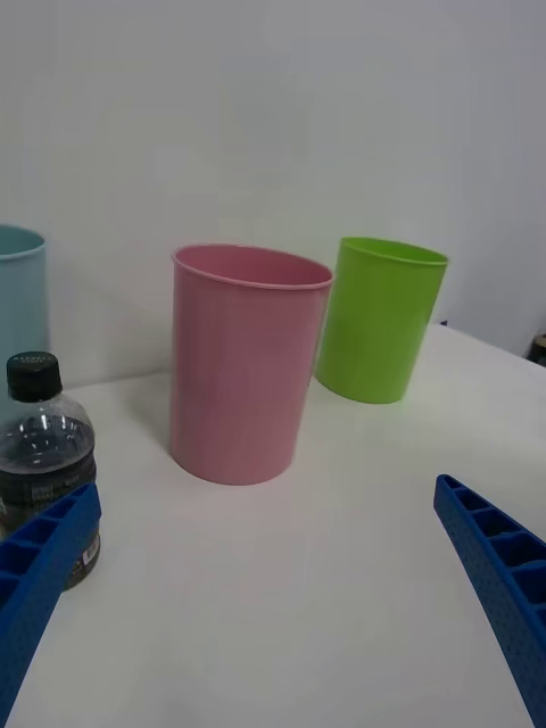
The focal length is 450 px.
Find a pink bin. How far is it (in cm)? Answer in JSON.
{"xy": [245, 364], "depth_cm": 40.6}
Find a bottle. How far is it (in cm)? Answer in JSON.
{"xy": [46, 455], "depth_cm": 28.7}
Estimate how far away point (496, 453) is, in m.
0.58
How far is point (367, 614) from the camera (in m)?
0.34
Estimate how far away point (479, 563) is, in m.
0.11
